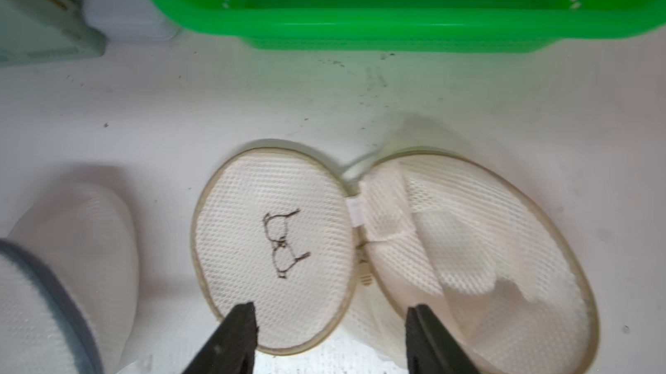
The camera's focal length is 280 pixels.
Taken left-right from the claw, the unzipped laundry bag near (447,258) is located 3.7 inches to the right.
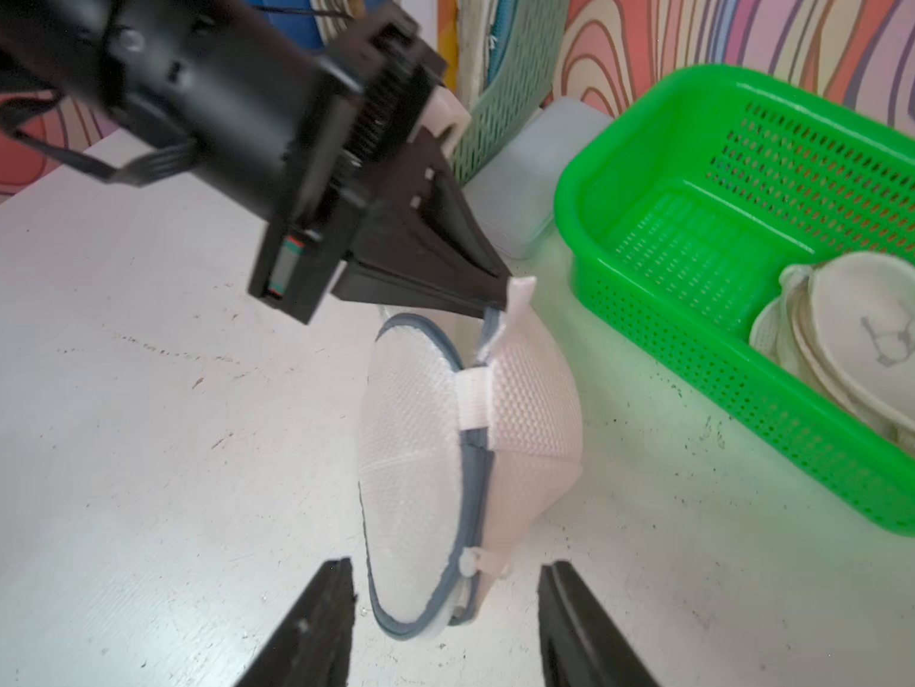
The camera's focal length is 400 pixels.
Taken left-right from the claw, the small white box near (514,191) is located 2.1 inches to the right.
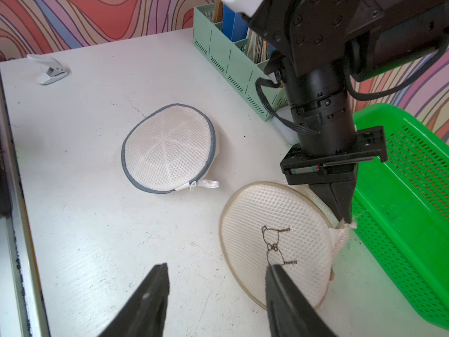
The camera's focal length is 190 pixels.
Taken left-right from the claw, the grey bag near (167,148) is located 3.4 inches to the left.
